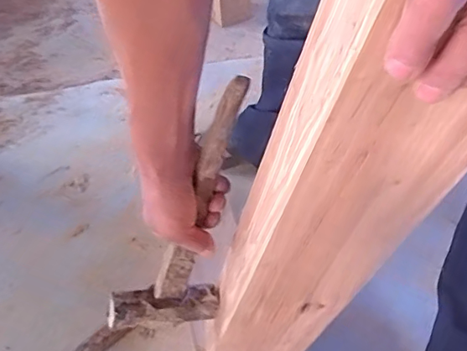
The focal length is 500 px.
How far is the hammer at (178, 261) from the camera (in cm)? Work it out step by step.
Opposite edges: (249, 78), (110, 330)
Real size across the line of sight ≈ 29.6 cm
Apparent size = √((249 − 110)² + (330 − 78)²) = 288 px
Depth = focal length × real size / apparent size = 500 × 29.6 / 288 = 51.4 cm
